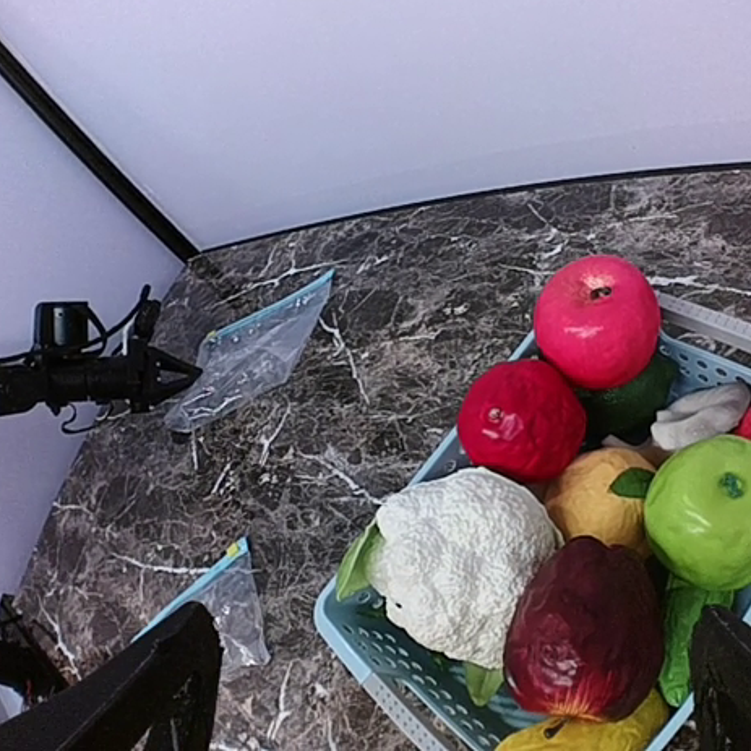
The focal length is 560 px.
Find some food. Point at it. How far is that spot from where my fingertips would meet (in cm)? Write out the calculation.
Where the fingertips would meet: pixel (455, 645), depth ≈ 9.4 cm
Food: pixel (596, 317), depth ≈ 29.4 cm
Ahead = object depth − fingertip depth = 29.4 − 9.4 = 20.0 cm
Right of the fingertips ≈ 7.7 cm
Down from the fingertips ≈ -7.7 cm
Straight-line distance = √(ahead² + right² + down²) = √(20.0² + 7.7² + (-7.7)²) = 22.8 cm
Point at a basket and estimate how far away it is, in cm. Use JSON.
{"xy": [388, 662], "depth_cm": 30.5}
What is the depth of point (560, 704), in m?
0.198
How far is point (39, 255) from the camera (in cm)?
74.4
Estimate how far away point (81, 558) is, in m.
0.603
